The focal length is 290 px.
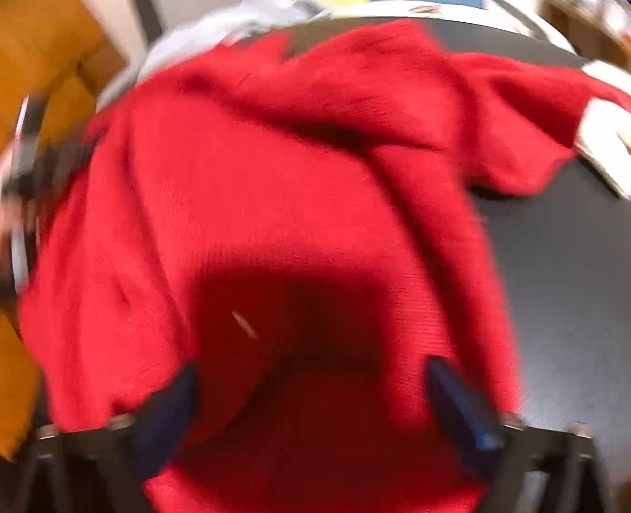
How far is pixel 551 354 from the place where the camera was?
0.12m

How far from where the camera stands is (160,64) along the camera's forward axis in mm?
658

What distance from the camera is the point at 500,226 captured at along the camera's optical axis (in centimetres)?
15.6

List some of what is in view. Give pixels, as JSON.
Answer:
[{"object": "sweater", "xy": [268, 186]}, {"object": "pale cloth", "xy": [620, 139]}]

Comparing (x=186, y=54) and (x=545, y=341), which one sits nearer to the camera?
(x=545, y=341)

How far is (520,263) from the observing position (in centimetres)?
14.3

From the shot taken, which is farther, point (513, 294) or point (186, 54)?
point (186, 54)

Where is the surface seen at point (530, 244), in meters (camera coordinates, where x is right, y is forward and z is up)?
(0.138, 0.146, 0.011)

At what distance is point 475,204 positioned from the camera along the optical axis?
0.17 metres

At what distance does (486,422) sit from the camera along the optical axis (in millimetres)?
66

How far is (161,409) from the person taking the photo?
0.239 ft

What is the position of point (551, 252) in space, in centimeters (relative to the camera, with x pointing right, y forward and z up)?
(15.4, 13.9, 0.7)

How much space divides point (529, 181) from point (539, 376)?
131 millimetres

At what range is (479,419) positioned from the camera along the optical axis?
6.8cm

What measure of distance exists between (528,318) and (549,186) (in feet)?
0.36

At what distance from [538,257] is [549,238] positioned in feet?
0.07

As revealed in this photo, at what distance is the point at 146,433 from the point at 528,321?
18.7 cm
